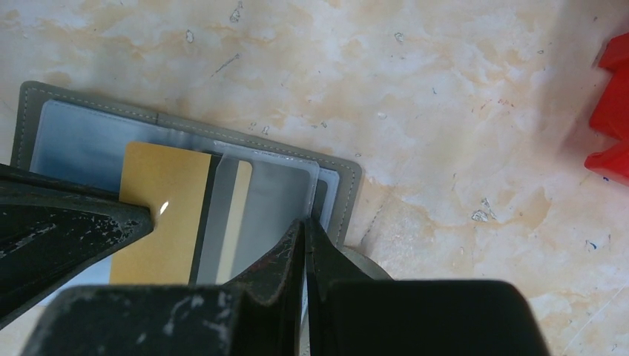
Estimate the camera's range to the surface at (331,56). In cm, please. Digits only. 15.5
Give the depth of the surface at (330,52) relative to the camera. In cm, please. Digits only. 15.4
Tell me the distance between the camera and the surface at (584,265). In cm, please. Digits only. 16.0
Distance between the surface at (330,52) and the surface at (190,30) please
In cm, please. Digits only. 6.9
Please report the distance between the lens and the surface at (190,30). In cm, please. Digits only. 15.5
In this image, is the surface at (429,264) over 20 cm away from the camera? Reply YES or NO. NO
